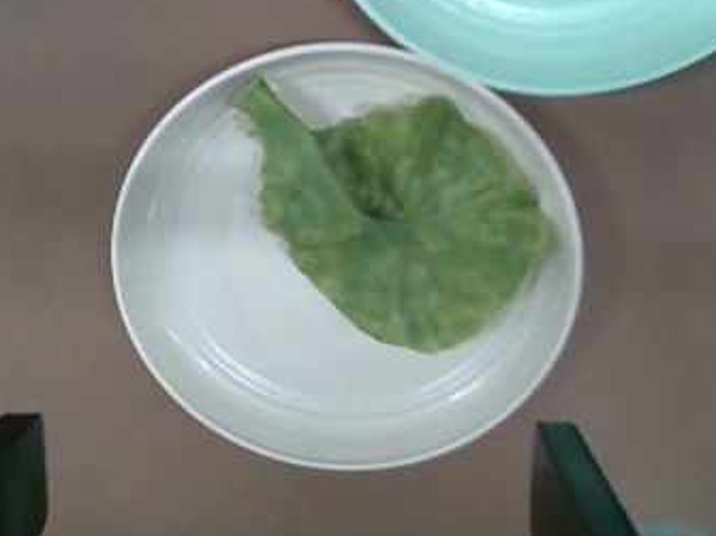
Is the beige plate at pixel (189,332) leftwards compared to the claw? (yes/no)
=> Yes
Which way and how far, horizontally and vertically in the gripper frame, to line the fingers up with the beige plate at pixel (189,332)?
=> Left 6.0 centimetres / down 4.0 centimetres
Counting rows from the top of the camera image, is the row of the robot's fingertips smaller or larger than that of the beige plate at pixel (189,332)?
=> Larger
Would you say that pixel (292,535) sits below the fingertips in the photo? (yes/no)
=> Yes
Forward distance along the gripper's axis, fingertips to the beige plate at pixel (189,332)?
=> 21.0 centimetres
